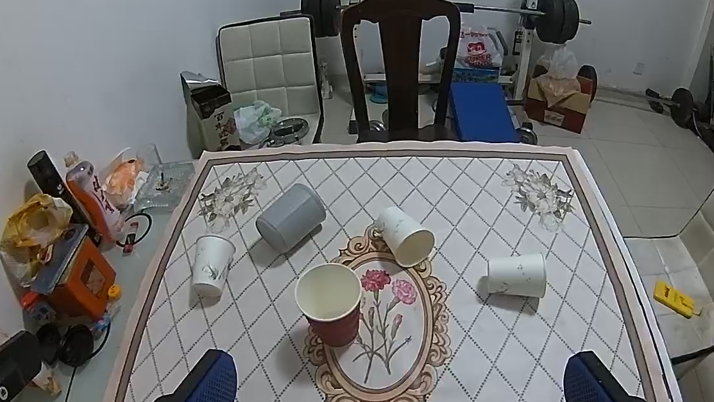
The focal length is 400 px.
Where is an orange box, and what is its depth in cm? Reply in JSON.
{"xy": [82, 280], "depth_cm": 53.1}
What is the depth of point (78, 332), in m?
0.538
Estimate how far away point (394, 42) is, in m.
1.256
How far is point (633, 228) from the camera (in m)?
1.663
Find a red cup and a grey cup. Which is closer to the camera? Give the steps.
Red cup: pixel (332, 304), depth ≈ 49.6 cm
Grey cup: pixel (290, 216), depth ≈ 63.7 cm
Compare the depths: 49.6 < 63.7
Answer: red cup
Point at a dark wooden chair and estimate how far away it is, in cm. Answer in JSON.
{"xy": [399, 61], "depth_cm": 130.3}
